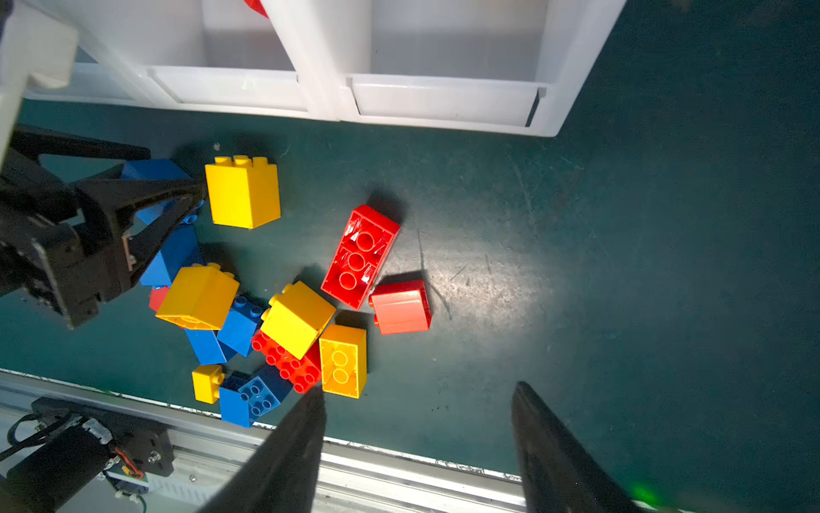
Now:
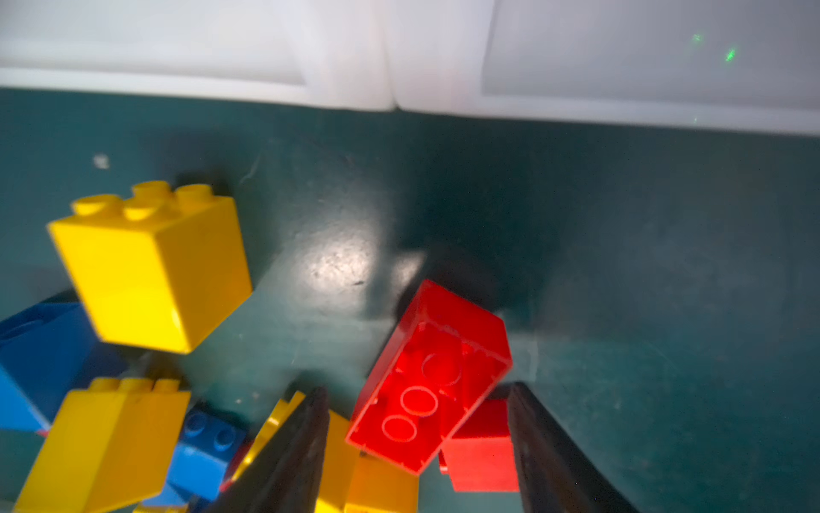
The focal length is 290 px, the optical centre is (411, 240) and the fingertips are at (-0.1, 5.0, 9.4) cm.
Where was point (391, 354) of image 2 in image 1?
[343, 241]
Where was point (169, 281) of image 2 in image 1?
[249, 192]
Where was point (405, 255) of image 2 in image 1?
[355, 196]
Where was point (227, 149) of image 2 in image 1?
[274, 142]
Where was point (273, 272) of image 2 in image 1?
[292, 206]
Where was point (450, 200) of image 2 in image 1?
[374, 166]
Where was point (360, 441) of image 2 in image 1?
[328, 289]
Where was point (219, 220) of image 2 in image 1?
[270, 173]
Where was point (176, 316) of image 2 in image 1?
[249, 211]
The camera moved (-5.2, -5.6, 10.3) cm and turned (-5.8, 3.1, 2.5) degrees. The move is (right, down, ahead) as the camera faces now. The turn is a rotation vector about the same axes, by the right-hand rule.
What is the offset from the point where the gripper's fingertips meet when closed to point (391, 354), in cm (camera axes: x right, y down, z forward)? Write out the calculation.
In image 1: (343, 241)
Lens distortion: small
With the camera's turn undone = (343, 241) rotated by (5.8, -3.1, -2.5) degrees = (325, 215)
Shift in y = 215 - 354 = -139 px
Pixels from centre = 215 - 240 = -25 px
Depth = (focal length * move down - pixels from centre * move ahead) / shift = (290 * (-5.6) - (-25) * 10.3) / (-139) = (-1624 - (-257.5)) / (-139) = -1366.5 / (-139) = 9.8 cm
Right of the camera: about -0.7 cm
Down from the camera: about 3.6 cm
Offset = (right, down, depth) - fingertips = (-0.7, 3.6, 9.8) - (-0.1, 5.0, 9.4) = (-0.6, -1.4, 0.4) cm
Between the fingers? maybe
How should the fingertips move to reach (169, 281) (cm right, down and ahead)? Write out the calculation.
In image 1: (249, 192)
Lens distortion: small, but non-square pixels can throw off triangulation
Estimated depth: about 8.4 cm
Right of the camera = (x - centre x) * depth / focal length = (169 - 411) * 8.4 / 290 = -7.0 cm
Down from the camera = (y - centre y) * depth / focal length = (281 - 240) * 8.4 / 290 = 1.2 cm
Offset = (right, down, depth) - fingertips = (-7.0, 1.2, 8.4) - (-0.1, 5.0, 9.4) = (-6.9, -3.8, -1.0) cm
Between the fingers? no
